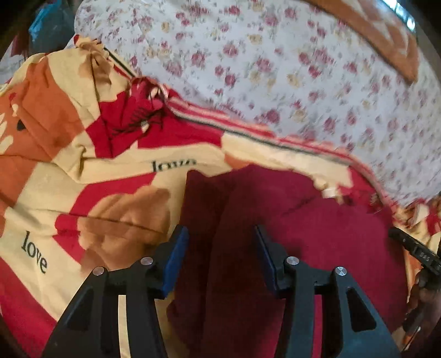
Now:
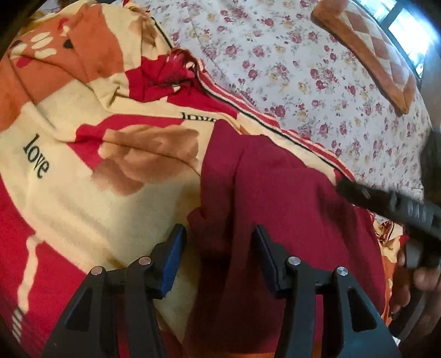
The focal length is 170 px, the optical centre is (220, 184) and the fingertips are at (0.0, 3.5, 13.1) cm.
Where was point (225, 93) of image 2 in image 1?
[204, 112]
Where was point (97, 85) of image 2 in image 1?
[61, 159]
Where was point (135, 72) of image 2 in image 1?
[96, 125]
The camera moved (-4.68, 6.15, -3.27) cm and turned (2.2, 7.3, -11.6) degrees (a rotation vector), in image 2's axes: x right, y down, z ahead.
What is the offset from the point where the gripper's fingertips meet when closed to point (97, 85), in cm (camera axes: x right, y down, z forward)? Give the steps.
Match in image 1: (61, 159)
Lens distortion: too large to triangulate
Estimated depth ≈ 15.1 cm
Right of the camera ≈ -16.3 cm
Down from the camera ≈ -13.1 cm
Offset = (right, down, depth) − fingertips = (-16.3, -13.1, 15.1) − (0.0, 3.5, 13.1) = (-16.3, -16.6, 2.0) cm
Between the fingers? no
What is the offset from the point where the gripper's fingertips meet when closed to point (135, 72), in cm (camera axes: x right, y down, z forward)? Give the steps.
Match in image 1: (96, 125)
Lens distortion: too large to triangulate
Estimated depth ≈ 19.9 cm
Right of the camera ≈ -13.4 cm
Down from the camera ≈ -17.7 cm
Offset = (right, down, depth) − fingertips = (-13.4, -17.7, 19.9) − (0.0, 3.5, 13.1) = (-13.4, -21.2, 6.8) cm
Between the fingers? no
